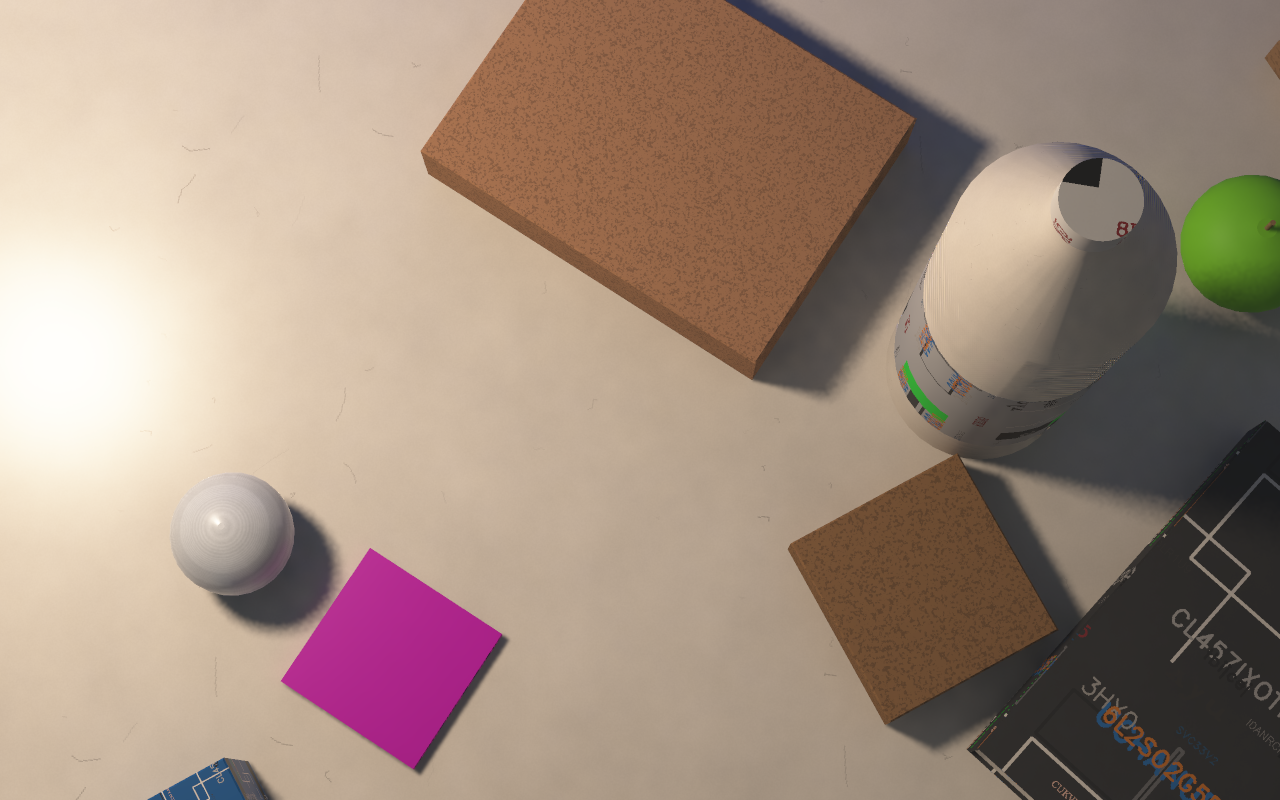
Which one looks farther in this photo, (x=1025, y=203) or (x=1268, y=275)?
(x=1268, y=275)

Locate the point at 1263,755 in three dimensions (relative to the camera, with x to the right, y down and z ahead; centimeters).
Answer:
(28.1, 16.0, 106.1)

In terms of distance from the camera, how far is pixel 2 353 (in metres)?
1.13

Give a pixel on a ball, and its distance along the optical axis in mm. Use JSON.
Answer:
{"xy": [232, 533], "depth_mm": 1057}

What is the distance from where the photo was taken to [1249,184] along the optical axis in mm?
1089

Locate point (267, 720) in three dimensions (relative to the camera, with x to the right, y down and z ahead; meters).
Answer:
(-0.174, 0.150, 1.098)

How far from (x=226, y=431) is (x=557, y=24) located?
9.82 inches

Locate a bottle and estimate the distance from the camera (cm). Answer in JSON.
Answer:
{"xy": [1029, 298], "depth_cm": 86.7}

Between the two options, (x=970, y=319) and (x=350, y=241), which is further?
(x=350, y=241)

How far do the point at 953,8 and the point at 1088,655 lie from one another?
32.5cm

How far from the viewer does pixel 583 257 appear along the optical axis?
1.10 meters

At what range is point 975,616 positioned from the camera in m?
1.08

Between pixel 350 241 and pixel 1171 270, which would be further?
pixel 350 241

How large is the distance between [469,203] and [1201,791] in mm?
439

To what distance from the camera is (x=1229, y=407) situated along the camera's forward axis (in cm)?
112.3

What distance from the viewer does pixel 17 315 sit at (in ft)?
3.71

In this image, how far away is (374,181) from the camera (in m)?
1.14

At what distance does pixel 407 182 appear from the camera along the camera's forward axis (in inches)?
45.02

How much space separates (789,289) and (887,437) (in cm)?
8.9
